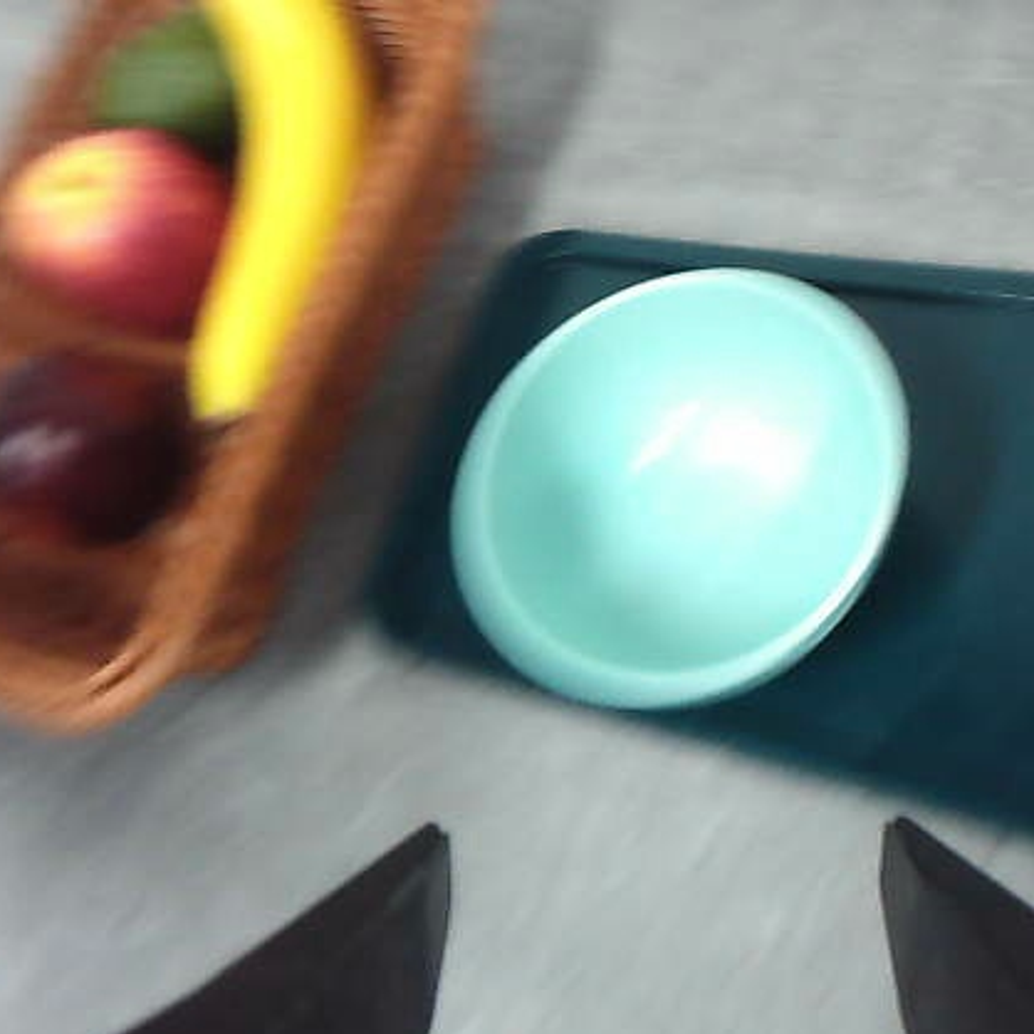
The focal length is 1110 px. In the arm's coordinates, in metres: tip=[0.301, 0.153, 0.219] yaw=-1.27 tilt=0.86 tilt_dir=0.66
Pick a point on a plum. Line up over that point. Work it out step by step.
Plum: at (75, 446)
Going straight down, the gripper lands at: (942, 993)
Error right in the image ≈ -0.256 m
Error up in the image ≈ 0.173 m
Image right, in the arm's axes = (cos(yaw), sin(yaw)) = (cos(-1.27), sin(-1.27)) = (0.296, -0.955)
Image up, in the arm's axes = (-sin(yaw), cos(yaw)) = (0.955, 0.296)
Move = error right × image right + error up × image up = -0.256 × (0.296, -0.955) + 0.173 × (0.955, 0.296) = (0.089, 0.296) m
New position = tip + move = (0.301, 0.153) + (0.089, 0.296) = (0.390, 0.449) m
Length of the move = √(0.089² + 0.296²) = 0.309 m
Lined up already (within 0.02 m)? 0.309 ≥ 0.02, so no
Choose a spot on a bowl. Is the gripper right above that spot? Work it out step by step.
Bowl: at (681, 481)
Going straight down, the gripper lands at: (942, 993)
Error right in the image ≈ -0.064 m
Error up in the image ≈ 0.153 m
Image right, in the arm's axes = (cos(yaw), sin(yaw)) = (cos(-1.27), sin(-1.27)) = (0.296, -0.955)
Image up, in the arm's axes = (-sin(yaw), cos(yaw)) = (0.955, 0.296)
Move = error right × image right + error up × image up = -0.064 × (0.296, -0.955) + 0.153 × (0.955, 0.296) = (0.127, 0.106) m
New position = tip + move = (0.301, 0.153) + (0.127, 0.106) = (0.428, 0.259) m
Length of the move = √(0.127² + 0.106²) = 0.165 m
Lined up (within 0.02 m)? 0.165 ≥ 0.02, so no
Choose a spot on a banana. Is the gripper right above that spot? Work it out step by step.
Banana: at (275, 196)
Going straight down, the gripper lands at: (942, 993)
Error right in the image ≈ -0.187 m
Error up in the image ≈ 0.255 m
Image right, in the arm's axes = (cos(yaw), sin(yaw)) = (cos(-1.27), sin(-1.27)) = (0.296, -0.955)
Image up, in the arm's axes = (-sin(yaw), cos(yaw)) = (0.955, 0.296)
Move = error right × image right + error up × image up = -0.187 × (0.296, -0.955) + 0.255 × (0.955, 0.296) = (0.188, 0.254) m
New position = tip + move = (0.301, 0.153) + (0.188, 0.254) = (0.489, 0.407) m
Length of the move = √(0.188² + 0.254²) = 0.316 m
Lined up (within 0.02 m)? 0.316 ≥ 0.02, so no
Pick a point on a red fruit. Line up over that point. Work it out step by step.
Red fruit: at (117, 226)
Going straight down, the gripper lands at: (942, 993)
Error right in the image ≈ -0.243 m
Error up in the image ≈ 0.249 m
Image right, in the arm's axes = (cos(yaw), sin(yaw)) = (cos(-1.27), sin(-1.27)) = (0.296, -0.955)
Image up, in the arm's axes = (-sin(yaw), cos(yaw)) = (0.955, 0.296)
Move = error right × image right + error up × image up = -0.243 × (0.296, -0.955) + 0.249 × (0.955, 0.296) = (0.166, 0.306) m
New position = tip + move = (0.301, 0.153) + (0.166, 0.306) = (0.467, 0.459) m
Length of the move = √(0.166² + 0.306²) = 0.348 m
Lined up already (within 0.02 m)? 0.348 ≥ 0.02, so no
